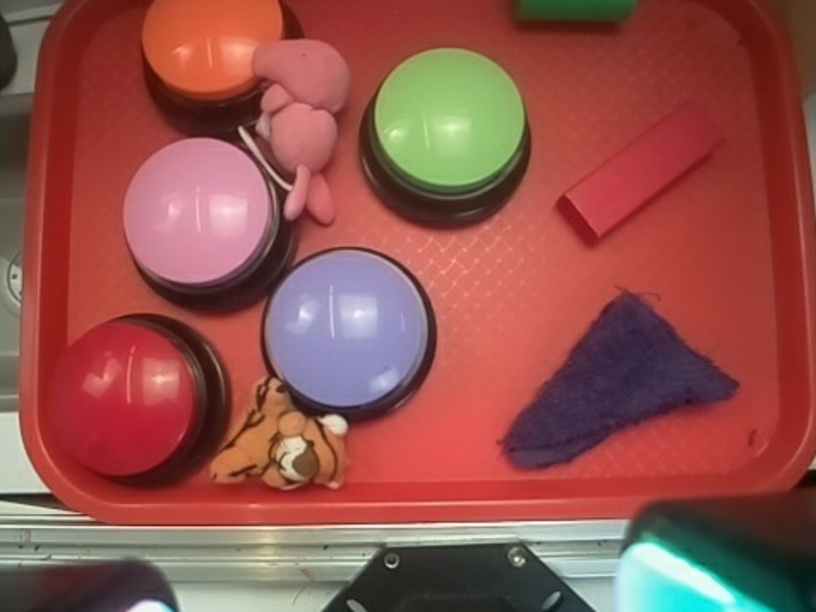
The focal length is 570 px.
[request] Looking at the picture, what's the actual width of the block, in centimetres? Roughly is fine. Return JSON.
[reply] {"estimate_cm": 3}
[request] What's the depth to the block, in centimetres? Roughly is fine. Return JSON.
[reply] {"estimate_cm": 28}
